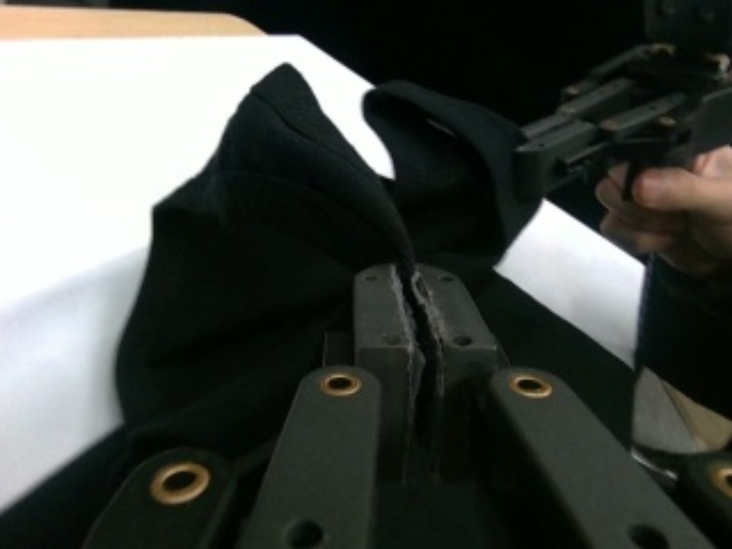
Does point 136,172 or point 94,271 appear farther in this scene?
point 136,172

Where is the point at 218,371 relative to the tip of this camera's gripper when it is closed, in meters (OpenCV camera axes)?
(-0.069, 0.032, 0.089)

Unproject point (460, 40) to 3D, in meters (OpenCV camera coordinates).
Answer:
(0.164, -0.407, 0.862)

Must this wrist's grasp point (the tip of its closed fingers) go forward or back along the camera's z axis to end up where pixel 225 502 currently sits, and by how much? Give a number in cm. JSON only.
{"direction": "back", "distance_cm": 6.1}

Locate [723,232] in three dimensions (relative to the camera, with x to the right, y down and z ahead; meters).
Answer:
(0.206, -0.024, 0.287)

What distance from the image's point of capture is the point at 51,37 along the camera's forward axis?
0.42 metres

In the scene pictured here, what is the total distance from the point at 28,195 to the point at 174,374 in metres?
0.14

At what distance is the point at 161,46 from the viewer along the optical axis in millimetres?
446

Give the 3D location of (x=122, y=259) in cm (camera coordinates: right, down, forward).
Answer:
(-12.3, -0.8, 24.9)

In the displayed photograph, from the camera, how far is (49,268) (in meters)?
0.23

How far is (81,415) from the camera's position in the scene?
0.19 m

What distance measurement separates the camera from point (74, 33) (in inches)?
17.58

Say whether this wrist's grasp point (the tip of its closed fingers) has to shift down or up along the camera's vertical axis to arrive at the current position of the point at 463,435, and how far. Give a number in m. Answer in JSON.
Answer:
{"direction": "down", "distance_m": 0.018}

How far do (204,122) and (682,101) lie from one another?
312mm

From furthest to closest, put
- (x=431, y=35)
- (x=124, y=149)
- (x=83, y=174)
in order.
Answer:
1. (x=431, y=35)
2. (x=124, y=149)
3. (x=83, y=174)

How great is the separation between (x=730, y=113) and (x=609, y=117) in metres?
0.05

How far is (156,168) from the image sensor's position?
1.030 ft

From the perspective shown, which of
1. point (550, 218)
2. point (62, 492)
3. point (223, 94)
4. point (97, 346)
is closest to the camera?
point (62, 492)

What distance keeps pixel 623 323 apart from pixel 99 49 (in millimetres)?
497

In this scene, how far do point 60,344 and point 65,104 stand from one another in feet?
0.65

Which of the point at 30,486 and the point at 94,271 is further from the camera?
the point at 94,271

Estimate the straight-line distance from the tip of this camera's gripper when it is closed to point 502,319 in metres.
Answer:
0.26

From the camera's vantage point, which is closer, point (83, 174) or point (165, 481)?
point (165, 481)

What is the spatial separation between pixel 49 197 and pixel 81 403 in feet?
0.41

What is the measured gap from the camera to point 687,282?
335 millimetres

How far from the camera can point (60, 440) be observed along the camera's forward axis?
0.18 m

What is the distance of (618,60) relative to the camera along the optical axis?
26.5cm
